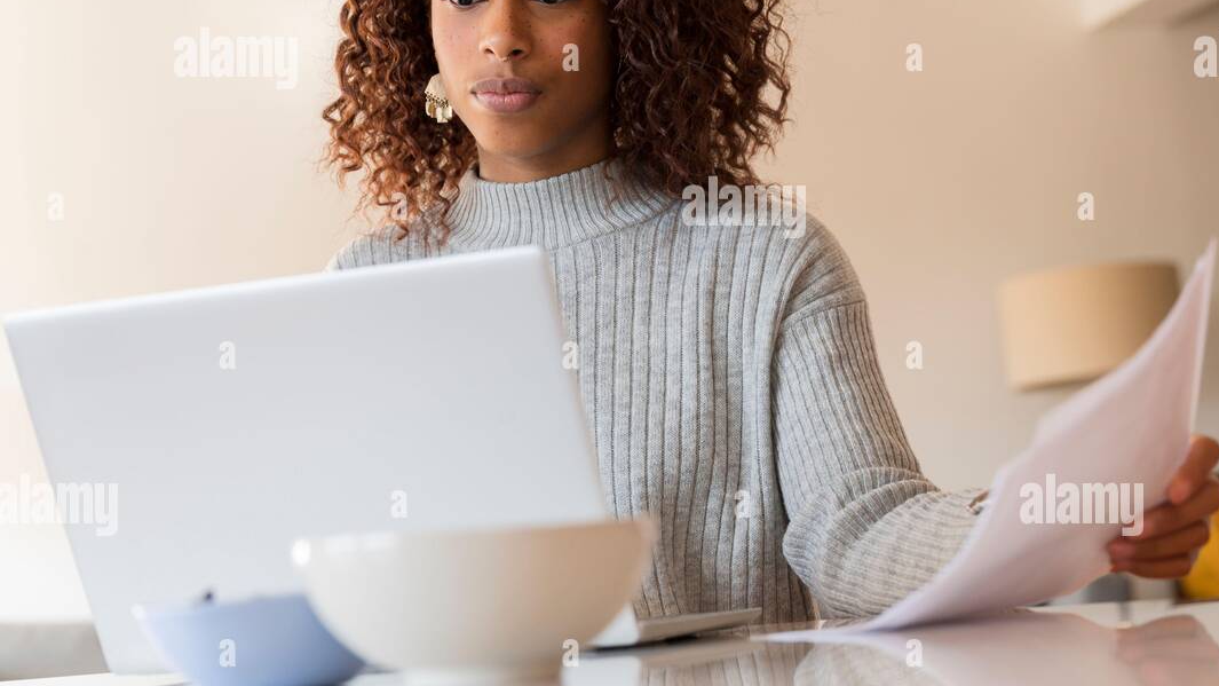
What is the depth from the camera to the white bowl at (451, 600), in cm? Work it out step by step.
Edge pixels: (305, 591), (648, 570)
True size across the view: about 14.1 cm
Size in the image = sqrt((648 - 305)^2 + (591 - 570)^2) = 344 px
Focal length: about 1470 px
Distance = focal length * true size / size in the image = 1470 * 14.1 / 344 = 60.3 cm
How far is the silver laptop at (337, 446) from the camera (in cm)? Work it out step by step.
Edge pixels: (56, 512), (571, 365)
True size across the view: about 27.8 cm
Size in the image = sqrt((571 - 56)^2 + (512 - 365)^2) = 536 px
Distance = focal length * true size / size in the image = 1470 * 27.8 / 536 = 76.2 cm
